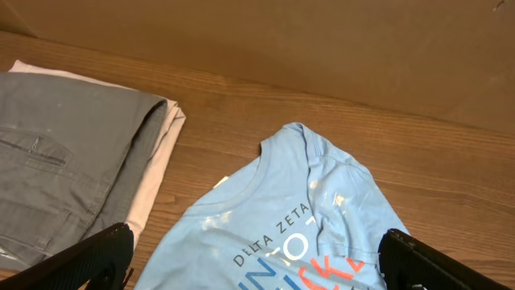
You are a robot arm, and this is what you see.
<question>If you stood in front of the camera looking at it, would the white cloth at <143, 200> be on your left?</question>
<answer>No.</answer>
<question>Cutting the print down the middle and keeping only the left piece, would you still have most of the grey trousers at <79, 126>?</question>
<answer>Yes.</answer>
